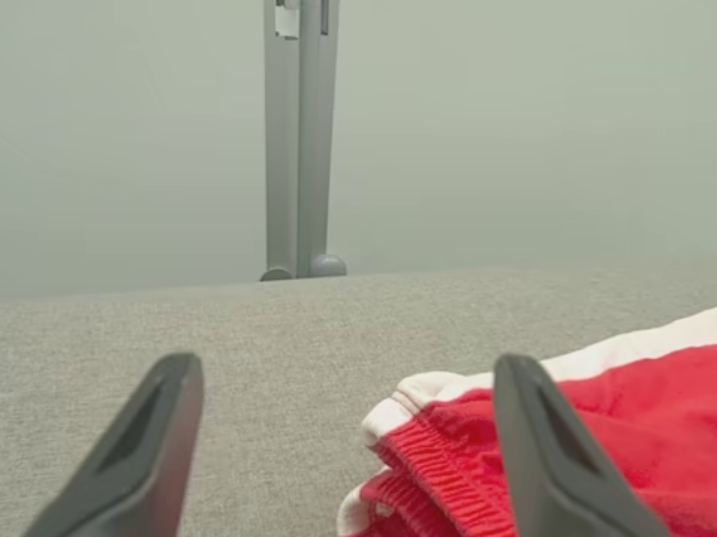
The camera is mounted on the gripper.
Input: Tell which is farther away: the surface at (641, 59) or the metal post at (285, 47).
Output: The surface at (641, 59).
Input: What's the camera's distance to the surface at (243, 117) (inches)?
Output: 27.9 in.
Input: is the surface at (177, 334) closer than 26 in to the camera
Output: Yes.
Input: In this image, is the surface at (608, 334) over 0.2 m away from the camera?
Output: Yes.
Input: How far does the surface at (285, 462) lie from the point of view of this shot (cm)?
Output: 28.4 cm.
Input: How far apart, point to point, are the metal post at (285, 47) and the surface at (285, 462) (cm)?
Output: 50.3 cm.
